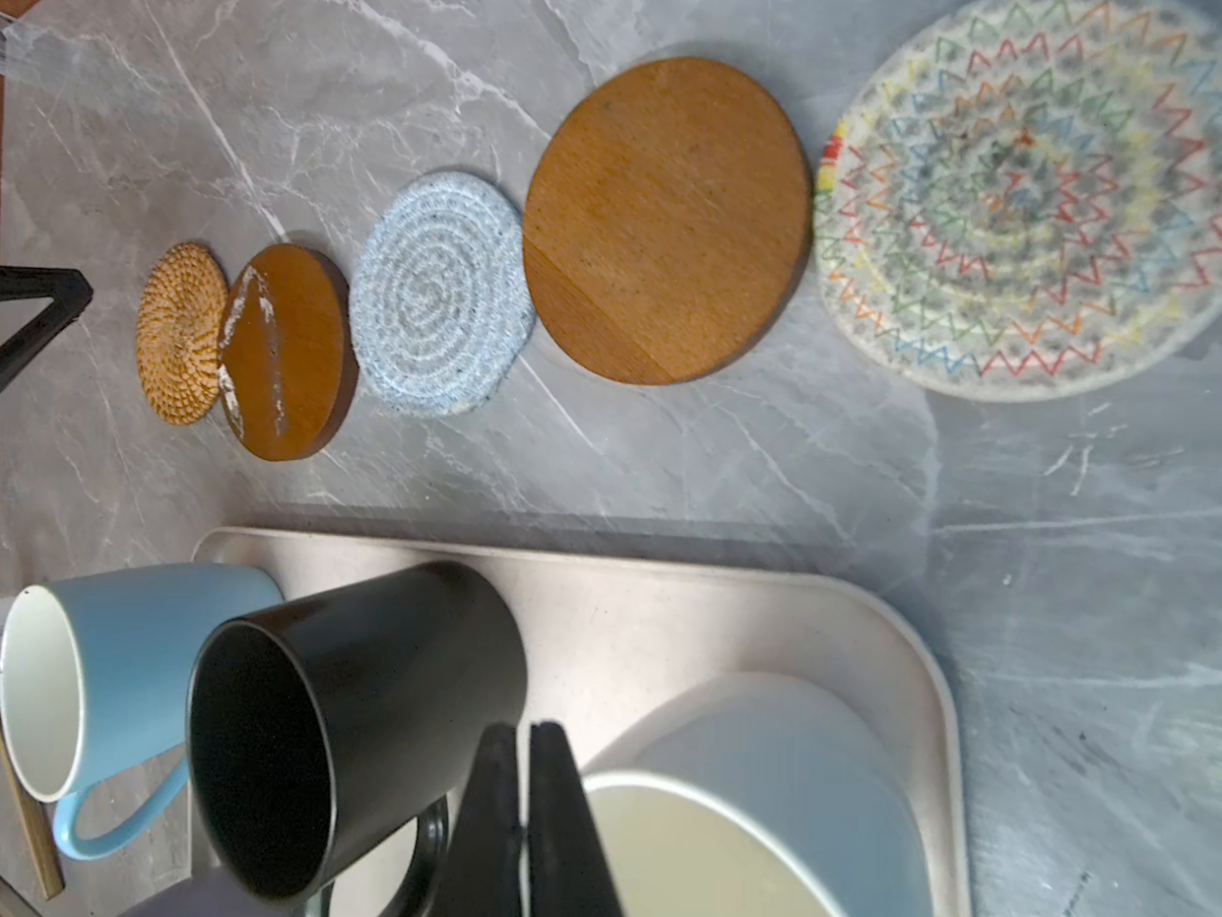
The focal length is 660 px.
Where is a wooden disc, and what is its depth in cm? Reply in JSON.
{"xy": [666, 206], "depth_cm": 23.4}
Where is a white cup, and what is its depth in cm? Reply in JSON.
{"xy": [750, 768], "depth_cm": 13.4}
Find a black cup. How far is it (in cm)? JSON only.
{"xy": [351, 689], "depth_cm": 20.3}
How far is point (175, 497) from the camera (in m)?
0.426
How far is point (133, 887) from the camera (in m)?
0.438
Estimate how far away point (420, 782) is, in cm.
22.0
